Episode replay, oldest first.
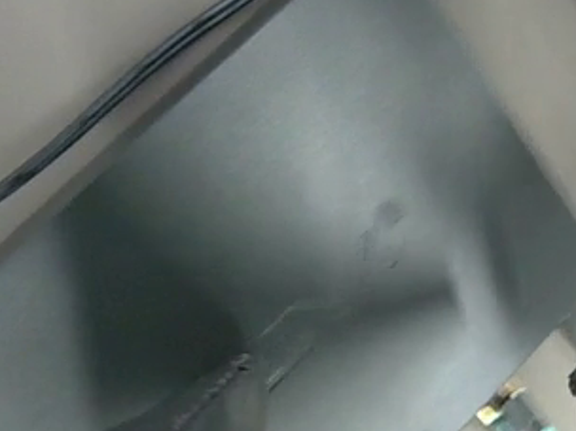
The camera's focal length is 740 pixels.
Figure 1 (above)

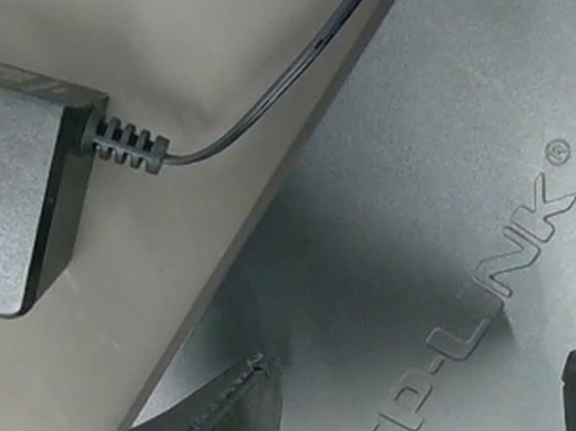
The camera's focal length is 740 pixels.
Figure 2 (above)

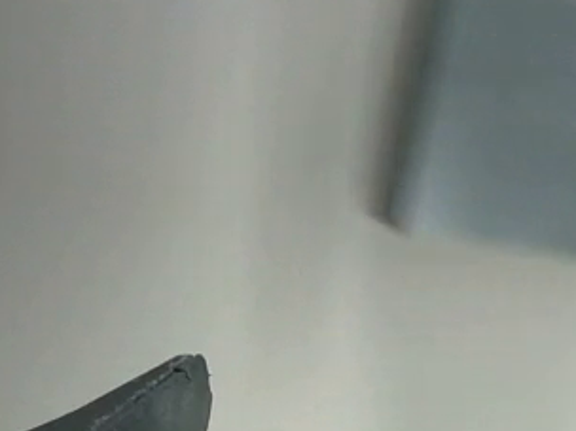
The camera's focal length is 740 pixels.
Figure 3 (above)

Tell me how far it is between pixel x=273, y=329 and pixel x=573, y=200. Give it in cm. Roughly 13.1 cm.
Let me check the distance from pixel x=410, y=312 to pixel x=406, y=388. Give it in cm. My estimate is 3.3 cm.
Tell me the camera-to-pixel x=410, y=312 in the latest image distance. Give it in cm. Looks like 30.3 cm.
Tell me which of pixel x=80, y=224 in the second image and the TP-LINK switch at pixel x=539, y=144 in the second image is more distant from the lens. Probably pixel x=80, y=224 in the second image.
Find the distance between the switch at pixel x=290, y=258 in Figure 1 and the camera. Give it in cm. 15.1 cm.
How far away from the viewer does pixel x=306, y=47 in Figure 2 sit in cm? Its depth is about 16.7 cm.
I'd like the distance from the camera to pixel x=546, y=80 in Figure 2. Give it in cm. It's 14.5 cm away.
